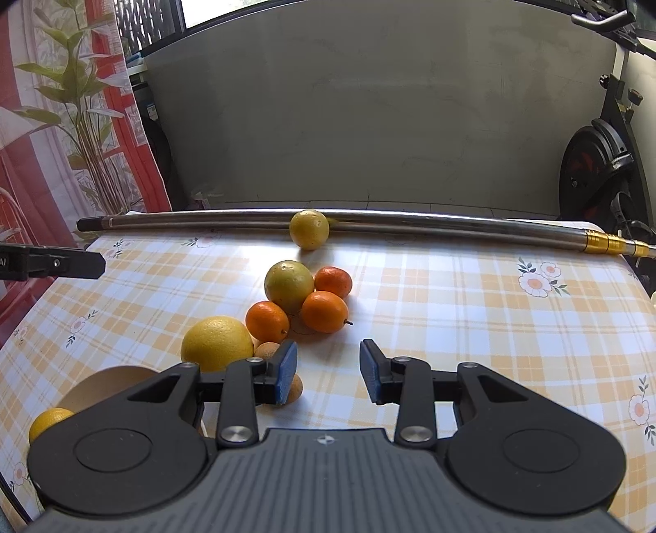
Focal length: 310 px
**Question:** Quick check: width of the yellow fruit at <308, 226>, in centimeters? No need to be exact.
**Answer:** I'd say 5 centimeters.

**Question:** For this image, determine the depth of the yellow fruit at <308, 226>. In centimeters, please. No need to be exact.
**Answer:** Its depth is about 34 centimeters.

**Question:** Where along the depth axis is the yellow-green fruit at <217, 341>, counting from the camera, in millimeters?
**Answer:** The depth is 211 millimeters.

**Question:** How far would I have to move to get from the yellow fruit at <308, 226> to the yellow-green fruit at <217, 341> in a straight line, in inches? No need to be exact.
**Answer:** About 7 inches apart.

